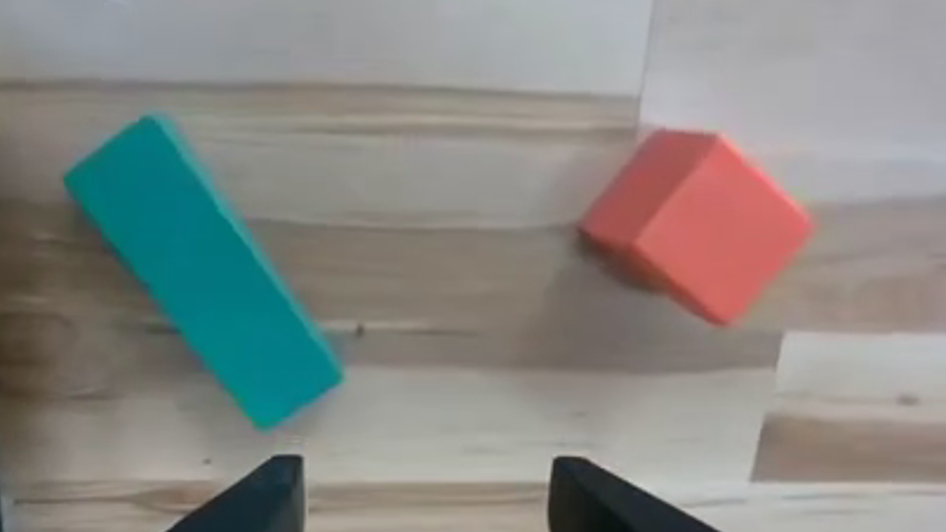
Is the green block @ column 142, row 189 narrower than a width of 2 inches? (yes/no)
Yes
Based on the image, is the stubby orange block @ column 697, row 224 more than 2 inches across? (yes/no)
No
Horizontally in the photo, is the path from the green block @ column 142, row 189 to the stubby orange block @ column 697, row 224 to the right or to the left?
right
